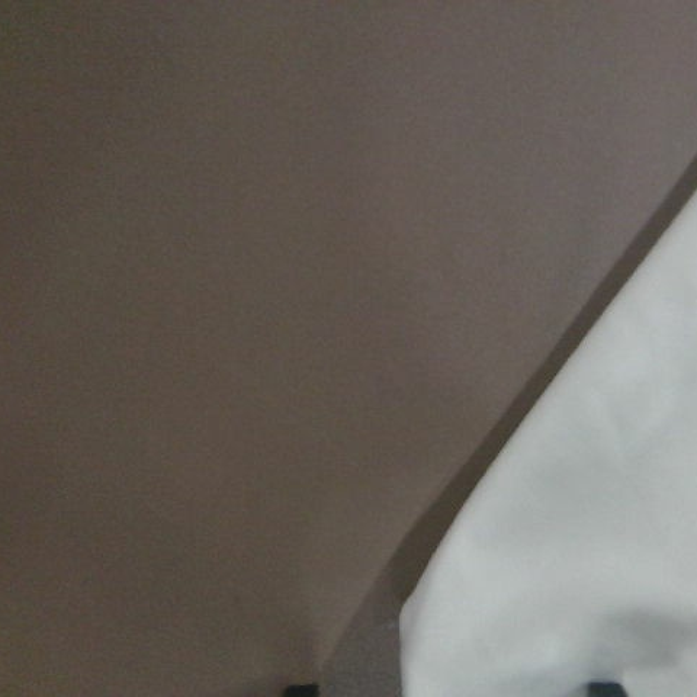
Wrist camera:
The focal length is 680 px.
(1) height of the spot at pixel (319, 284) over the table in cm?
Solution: It's 0 centimetres up.
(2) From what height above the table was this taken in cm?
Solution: It's 16 centimetres up.
